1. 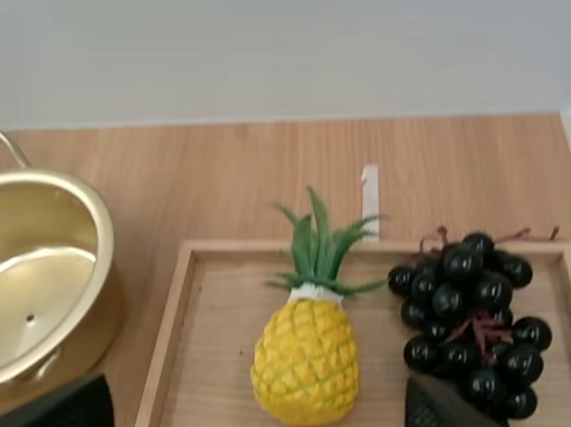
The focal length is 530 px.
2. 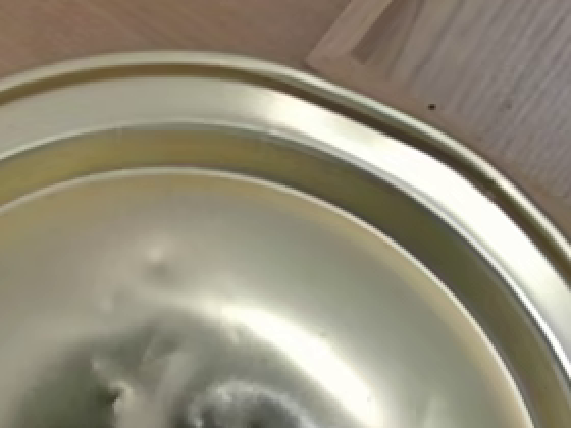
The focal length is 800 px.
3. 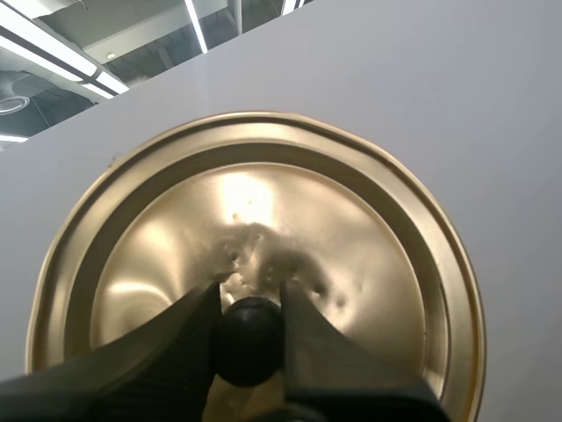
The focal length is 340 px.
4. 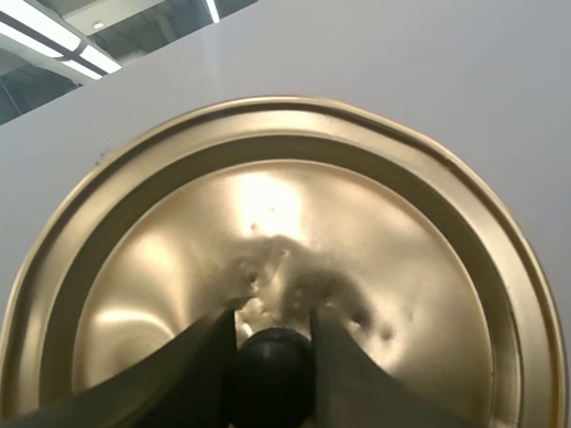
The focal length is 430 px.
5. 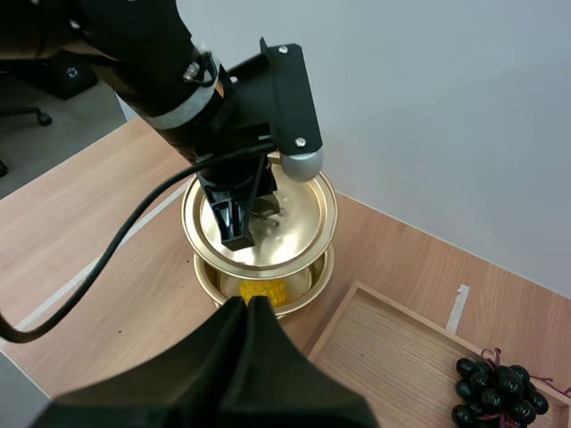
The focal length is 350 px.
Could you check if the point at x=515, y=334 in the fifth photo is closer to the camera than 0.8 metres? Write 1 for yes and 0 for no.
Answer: 1
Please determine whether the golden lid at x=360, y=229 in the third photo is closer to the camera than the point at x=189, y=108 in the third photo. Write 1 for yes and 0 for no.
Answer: 1
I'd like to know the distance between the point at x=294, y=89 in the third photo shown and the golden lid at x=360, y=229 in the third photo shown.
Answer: It comes to 0.261 metres.
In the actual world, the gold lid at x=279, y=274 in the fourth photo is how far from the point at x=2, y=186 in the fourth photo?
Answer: About 0.360 metres.
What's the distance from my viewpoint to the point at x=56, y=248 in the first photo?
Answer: Maybe 0.406 metres.
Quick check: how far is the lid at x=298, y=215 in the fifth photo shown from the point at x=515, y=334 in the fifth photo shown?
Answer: ~0.314 metres
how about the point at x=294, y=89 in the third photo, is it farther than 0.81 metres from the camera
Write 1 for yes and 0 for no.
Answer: 0
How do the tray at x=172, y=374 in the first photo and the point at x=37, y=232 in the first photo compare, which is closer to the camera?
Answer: The tray at x=172, y=374 in the first photo, by the look of it.
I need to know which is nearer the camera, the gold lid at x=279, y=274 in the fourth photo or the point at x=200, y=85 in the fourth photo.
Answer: Pretty sure it's the gold lid at x=279, y=274 in the fourth photo.
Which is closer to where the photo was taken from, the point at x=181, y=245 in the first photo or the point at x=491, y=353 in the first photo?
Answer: The point at x=491, y=353 in the first photo is the nearer one.
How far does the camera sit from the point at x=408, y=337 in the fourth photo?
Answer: 0.135 metres from the camera.
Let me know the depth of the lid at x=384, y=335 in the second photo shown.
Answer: The lid at x=384, y=335 in the second photo shown sits about 0.138 metres away.
